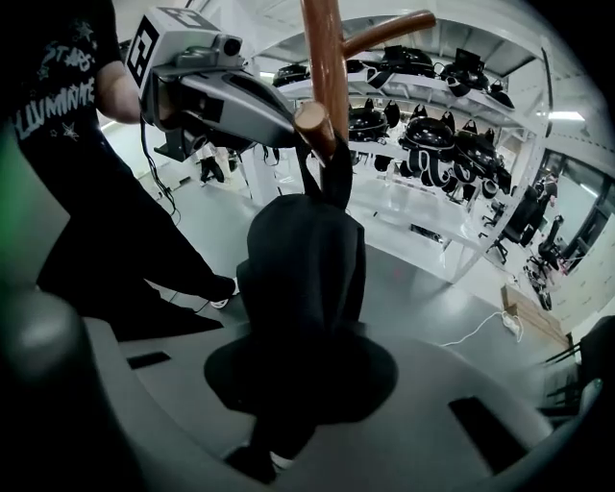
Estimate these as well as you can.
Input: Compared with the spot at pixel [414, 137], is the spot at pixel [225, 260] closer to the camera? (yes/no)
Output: No
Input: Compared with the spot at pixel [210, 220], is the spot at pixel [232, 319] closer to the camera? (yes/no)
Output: Yes
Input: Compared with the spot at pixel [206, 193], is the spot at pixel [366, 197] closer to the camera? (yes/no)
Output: Yes
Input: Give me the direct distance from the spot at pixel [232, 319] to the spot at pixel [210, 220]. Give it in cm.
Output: 140.2 centimetres
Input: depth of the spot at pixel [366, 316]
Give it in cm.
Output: 80.9 centimetres
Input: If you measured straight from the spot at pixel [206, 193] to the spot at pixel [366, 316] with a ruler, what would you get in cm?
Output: 311.9 centimetres
